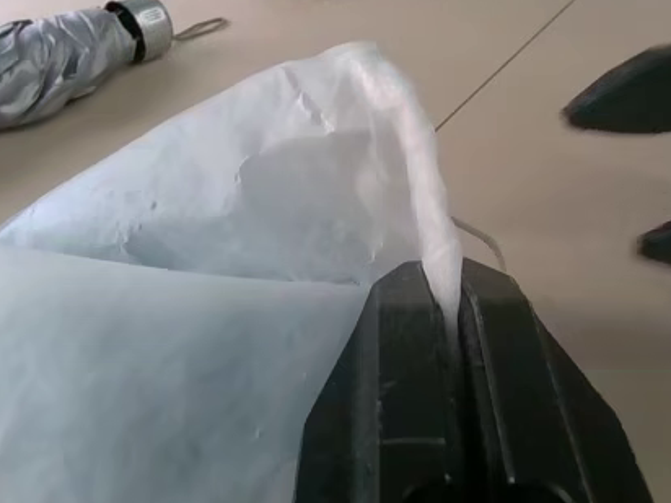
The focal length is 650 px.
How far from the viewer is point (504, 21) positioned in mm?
430

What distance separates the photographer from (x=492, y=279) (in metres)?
0.081

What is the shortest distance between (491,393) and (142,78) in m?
0.359

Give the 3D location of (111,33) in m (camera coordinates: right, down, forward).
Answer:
(-0.121, -0.119, 0.358)

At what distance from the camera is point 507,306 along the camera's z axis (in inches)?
2.95

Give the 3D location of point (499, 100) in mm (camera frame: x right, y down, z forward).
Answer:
(90, -83, 349)

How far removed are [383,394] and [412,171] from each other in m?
0.044

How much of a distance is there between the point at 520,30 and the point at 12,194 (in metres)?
0.317

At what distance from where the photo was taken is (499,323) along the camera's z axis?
0.238 ft

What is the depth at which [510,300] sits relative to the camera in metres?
0.076

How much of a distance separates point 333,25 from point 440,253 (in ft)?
1.240

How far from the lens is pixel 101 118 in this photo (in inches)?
13.66

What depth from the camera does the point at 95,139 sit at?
33.1 cm

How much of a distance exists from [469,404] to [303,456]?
0.018m

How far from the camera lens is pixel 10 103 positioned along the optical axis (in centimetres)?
31.8

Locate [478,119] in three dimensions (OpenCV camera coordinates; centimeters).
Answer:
(7.5, -6.9, 33.5)

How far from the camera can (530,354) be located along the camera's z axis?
2.71 inches

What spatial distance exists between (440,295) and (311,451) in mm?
27
